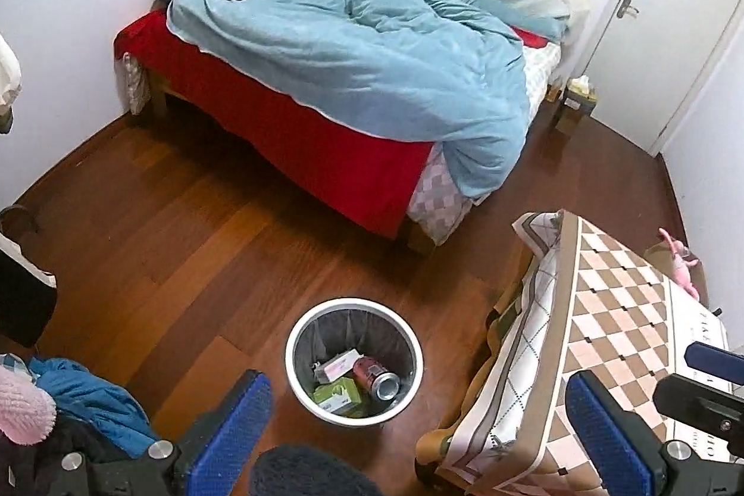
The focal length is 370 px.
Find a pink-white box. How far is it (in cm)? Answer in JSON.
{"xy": [340, 364], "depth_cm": 74.4}
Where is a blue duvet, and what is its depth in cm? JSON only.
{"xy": [366, 59], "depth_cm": 74.4}
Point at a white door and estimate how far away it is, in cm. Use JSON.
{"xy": [682, 12], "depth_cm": 158.1}
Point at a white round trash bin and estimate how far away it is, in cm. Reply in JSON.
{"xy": [301, 339], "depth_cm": 65.4}
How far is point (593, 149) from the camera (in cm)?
210.3
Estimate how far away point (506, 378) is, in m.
0.541
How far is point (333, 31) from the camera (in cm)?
81.0
